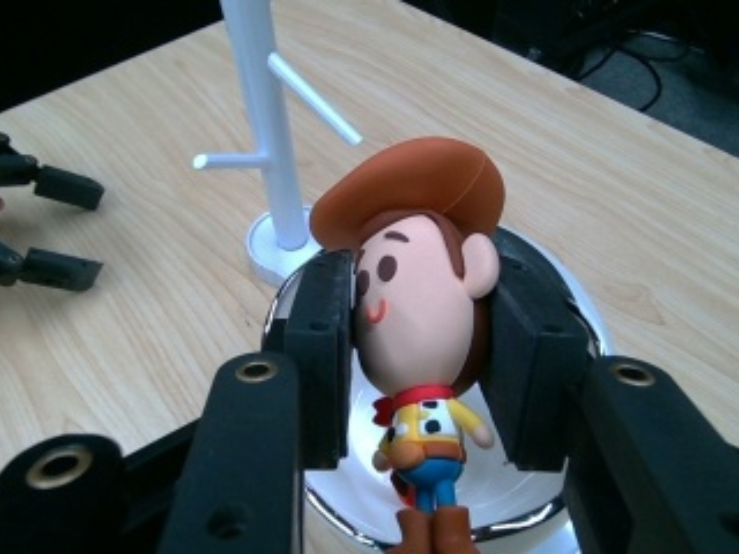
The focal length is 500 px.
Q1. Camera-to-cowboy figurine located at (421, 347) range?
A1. 89 millimetres

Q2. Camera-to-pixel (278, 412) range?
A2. 63 millimetres

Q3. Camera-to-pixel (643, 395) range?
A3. 66 millimetres

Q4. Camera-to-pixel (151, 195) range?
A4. 372 millimetres

